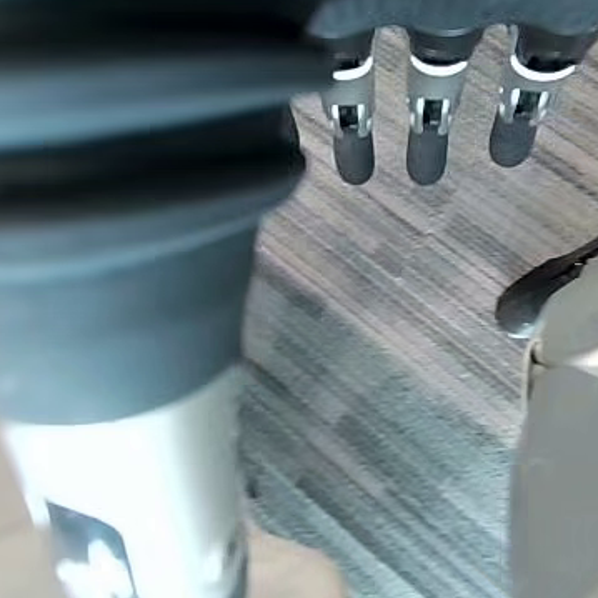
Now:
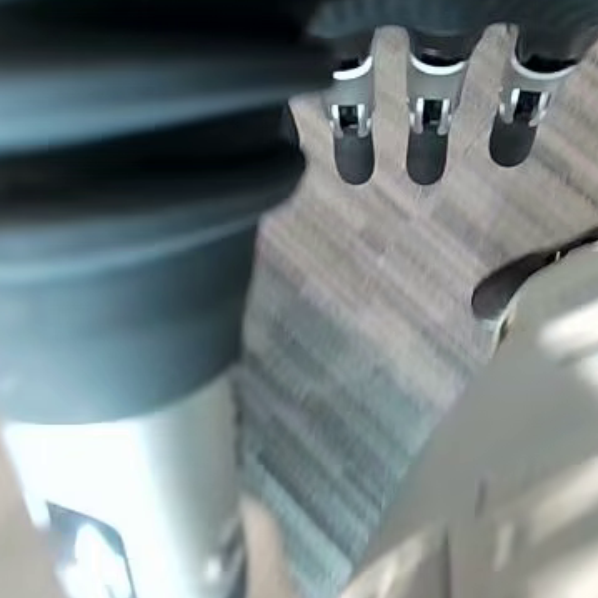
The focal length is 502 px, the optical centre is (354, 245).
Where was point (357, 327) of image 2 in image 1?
[383, 347]
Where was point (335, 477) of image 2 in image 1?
[376, 496]
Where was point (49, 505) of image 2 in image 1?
on the gripper
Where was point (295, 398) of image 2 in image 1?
[329, 423]
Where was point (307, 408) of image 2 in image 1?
[341, 432]
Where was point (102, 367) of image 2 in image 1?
on the gripper
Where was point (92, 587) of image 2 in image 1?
on the gripper
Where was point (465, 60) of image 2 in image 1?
on the gripper
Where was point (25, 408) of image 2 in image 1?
on the gripper
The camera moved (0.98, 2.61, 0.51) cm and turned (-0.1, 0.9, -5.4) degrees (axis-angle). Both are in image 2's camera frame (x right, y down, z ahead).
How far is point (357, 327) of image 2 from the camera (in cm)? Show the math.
Match in image 1: (383, 347)
Lens distortion: small
With the camera's turn undone = (383, 347) rotated by (0.1, -0.9, 5.4) degrees = (365, 348)
Parallax in y = 348 - 327 = 21 px
Pixels from centre = 348 - 245 = 103 px
Depth = (focal length * move down - pixels from centre * move ahead) / parallax = (502 * 2.61 - 103 * 0.51) / 21 = (1310.22 - 52.53) / 21 = 1257.69 / 21 = 59.9 cm
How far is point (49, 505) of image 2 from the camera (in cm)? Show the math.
Match in image 1: it moves with the camera, so can't triangulate
Depth by eye: about 7.4 cm
